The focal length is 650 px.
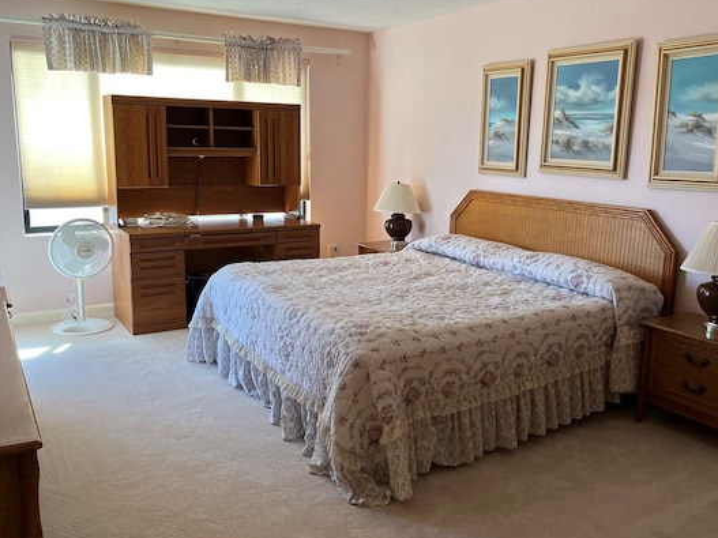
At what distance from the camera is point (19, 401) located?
1.67 metres

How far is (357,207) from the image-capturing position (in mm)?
6468

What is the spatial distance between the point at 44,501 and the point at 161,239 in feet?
8.29

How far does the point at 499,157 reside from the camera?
16.0 ft

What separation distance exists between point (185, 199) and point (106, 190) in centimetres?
66

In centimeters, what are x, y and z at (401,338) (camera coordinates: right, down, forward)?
(19, 31, 287)

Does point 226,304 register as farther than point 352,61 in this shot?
No

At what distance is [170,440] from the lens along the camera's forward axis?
10.5 feet

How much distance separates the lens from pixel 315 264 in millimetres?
4447

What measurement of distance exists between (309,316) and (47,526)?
1.40 m

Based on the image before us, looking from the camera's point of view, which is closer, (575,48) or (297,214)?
(575,48)

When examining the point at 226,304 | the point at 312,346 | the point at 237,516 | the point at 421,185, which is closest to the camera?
the point at 237,516

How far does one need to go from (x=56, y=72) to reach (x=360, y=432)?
382cm

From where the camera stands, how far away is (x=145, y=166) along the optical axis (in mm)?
5007

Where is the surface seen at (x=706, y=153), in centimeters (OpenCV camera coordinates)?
(188, -63, 349)

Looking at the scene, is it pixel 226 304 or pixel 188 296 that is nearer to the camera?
pixel 226 304

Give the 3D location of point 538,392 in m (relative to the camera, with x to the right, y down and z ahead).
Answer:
(0.89, 0.62, 3.21)

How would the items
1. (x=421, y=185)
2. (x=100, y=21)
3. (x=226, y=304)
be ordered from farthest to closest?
(x=421, y=185), (x=100, y=21), (x=226, y=304)

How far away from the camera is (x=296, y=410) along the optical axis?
10.6 ft

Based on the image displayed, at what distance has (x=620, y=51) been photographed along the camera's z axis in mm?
3896

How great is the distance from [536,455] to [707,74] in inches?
87.5

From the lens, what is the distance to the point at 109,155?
5028mm

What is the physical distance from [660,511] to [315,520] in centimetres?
139
